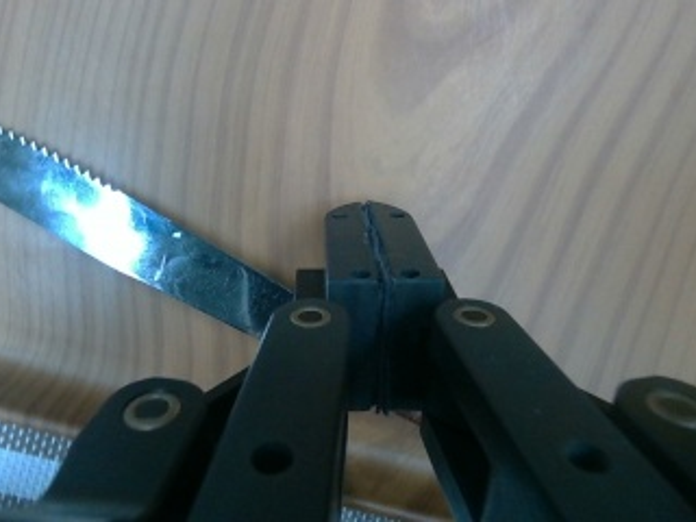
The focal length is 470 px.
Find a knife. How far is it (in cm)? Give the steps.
Position in the image: (75, 214)
Edge pixels: (59, 235), (93, 177)
Size in pixels = √((93 - 59)² + (235 - 177)²) = 67 px
True size ≈ 1.5 cm
Distance from the camera = focal length · true size / size in pixels = 470 · 1.5 / 67 = 10.5 cm
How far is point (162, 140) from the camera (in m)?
0.10
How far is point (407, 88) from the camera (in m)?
0.11
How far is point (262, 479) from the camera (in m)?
0.05
